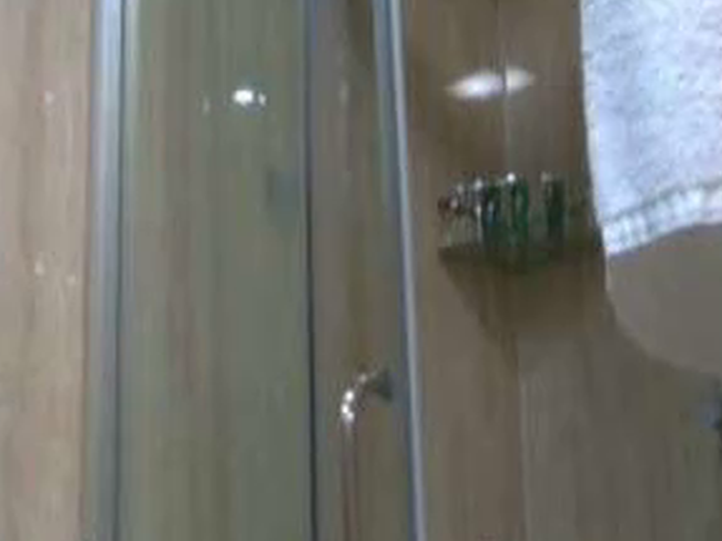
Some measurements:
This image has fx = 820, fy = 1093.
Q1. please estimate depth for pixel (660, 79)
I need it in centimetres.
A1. Looks like 47.2cm.

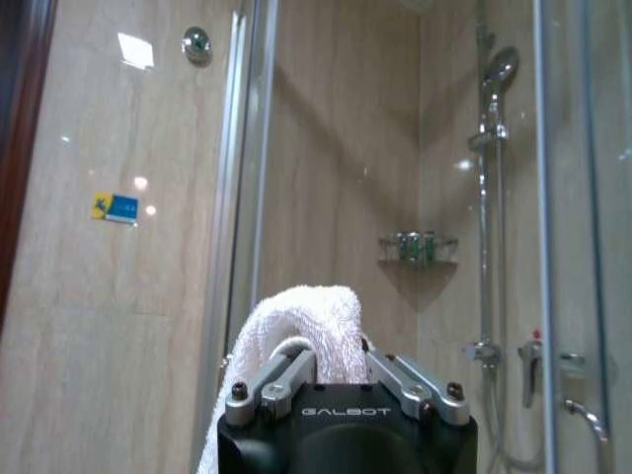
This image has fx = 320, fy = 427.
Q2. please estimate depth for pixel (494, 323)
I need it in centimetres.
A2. Looks like 102.4cm.

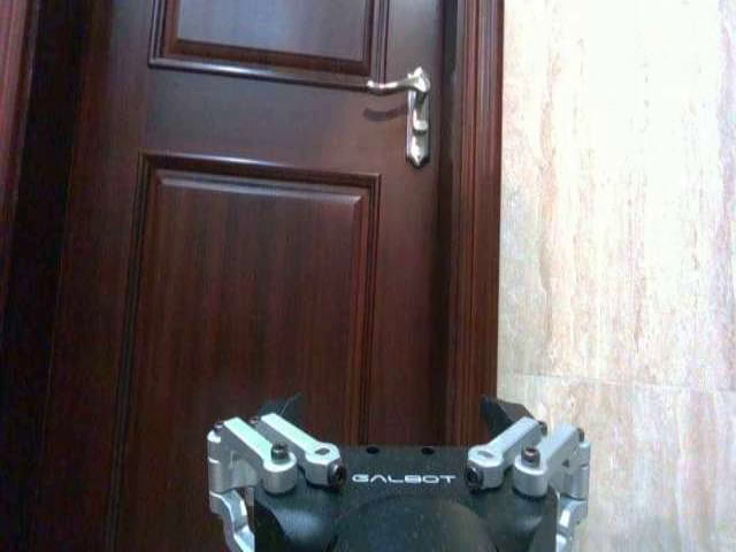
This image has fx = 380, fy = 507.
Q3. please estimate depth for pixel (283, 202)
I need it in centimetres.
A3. Looks like 68.3cm.

